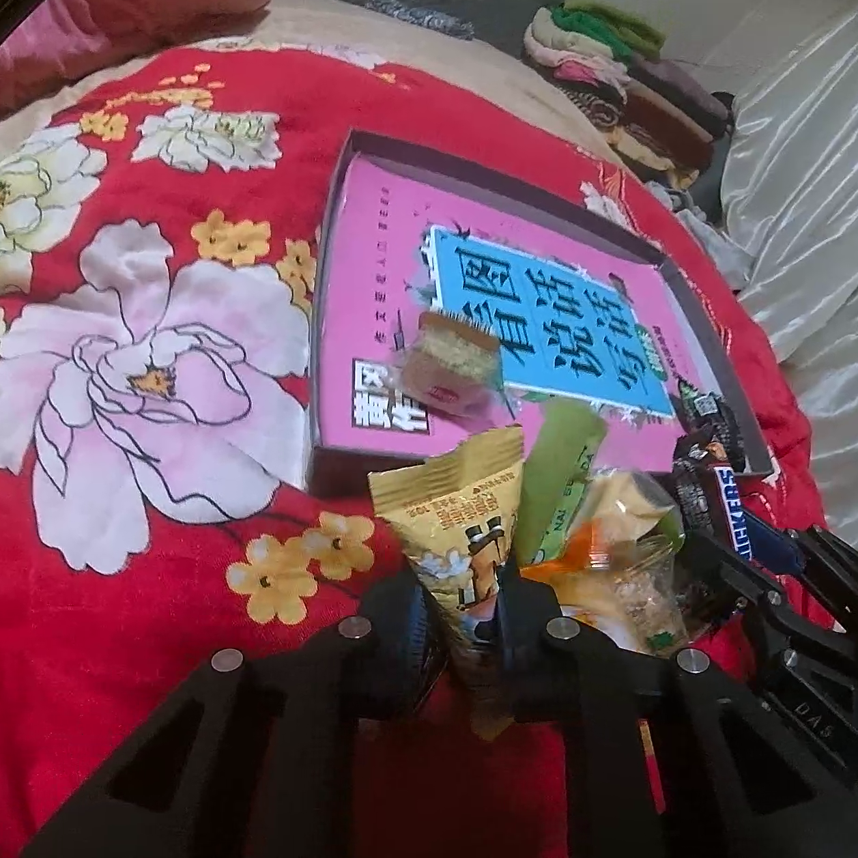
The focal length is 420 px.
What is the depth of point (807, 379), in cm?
121.0
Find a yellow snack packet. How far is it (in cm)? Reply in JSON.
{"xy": [466, 523], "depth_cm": 9.5}
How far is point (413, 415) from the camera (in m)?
0.167
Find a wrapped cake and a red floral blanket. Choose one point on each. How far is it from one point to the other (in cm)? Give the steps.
Wrapped cake: at (456, 362), depth ~ 15.8 cm
Red floral blanket: at (130, 393), depth ~ 10.9 cm
Offset across the image ~ 11.0 cm
Depth offset = 15.8 - 10.9 = 4.9 cm
Total distance = sqrt(offset across the image**2 + depth offset**2) = sqrt(11.0**2 + 4.9**2) = 12.0 cm
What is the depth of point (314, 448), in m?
0.114
